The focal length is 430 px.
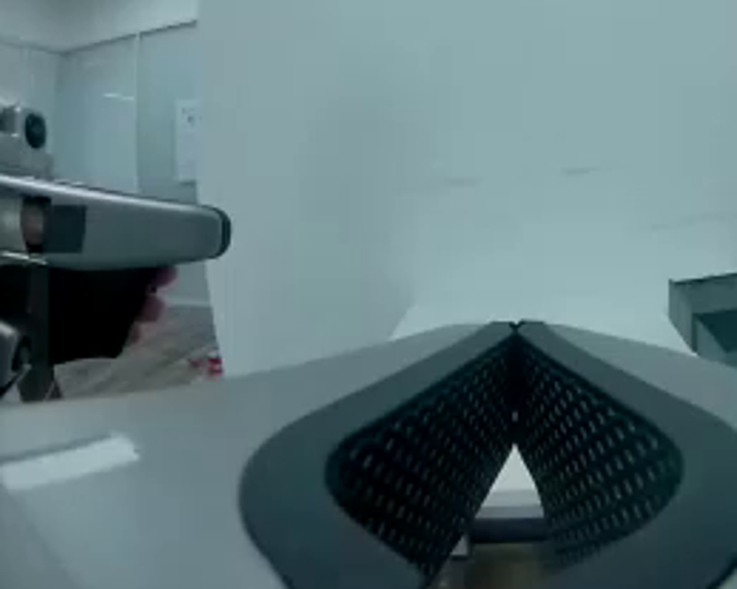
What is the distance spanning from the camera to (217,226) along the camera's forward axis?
0.217 meters

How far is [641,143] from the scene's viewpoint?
72.5 centimetres

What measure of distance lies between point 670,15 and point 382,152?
707 millimetres

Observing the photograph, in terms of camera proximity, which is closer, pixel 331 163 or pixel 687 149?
pixel 687 149

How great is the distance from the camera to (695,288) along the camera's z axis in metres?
0.598

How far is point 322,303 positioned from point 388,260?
193 mm

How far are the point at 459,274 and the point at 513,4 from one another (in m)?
0.601

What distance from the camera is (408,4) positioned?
0.780 metres

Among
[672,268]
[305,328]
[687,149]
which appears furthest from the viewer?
[305,328]

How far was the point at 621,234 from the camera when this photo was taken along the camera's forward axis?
80.6cm

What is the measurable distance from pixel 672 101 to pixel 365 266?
0.771 metres

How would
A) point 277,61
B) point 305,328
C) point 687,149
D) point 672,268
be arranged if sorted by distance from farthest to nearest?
point 305,328
point 277,61
point 672,268
point 687,149

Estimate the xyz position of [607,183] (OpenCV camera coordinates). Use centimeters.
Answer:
(48.6, -20.6, 77.8)

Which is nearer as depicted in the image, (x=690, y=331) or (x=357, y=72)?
(x=690, y=331)

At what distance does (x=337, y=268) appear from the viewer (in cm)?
102.5

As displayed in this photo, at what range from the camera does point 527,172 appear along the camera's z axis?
822 millimetres

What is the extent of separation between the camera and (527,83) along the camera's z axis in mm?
759

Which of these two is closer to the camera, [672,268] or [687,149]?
[687,149]

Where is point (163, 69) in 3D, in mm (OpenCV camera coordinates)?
(-1430, -1321, 2623)

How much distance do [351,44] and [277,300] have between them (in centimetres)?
61.7

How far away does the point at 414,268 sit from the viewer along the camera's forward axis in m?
0.969

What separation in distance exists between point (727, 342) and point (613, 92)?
21.73 inches

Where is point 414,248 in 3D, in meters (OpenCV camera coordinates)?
(0.096, -0.096, 0.954)
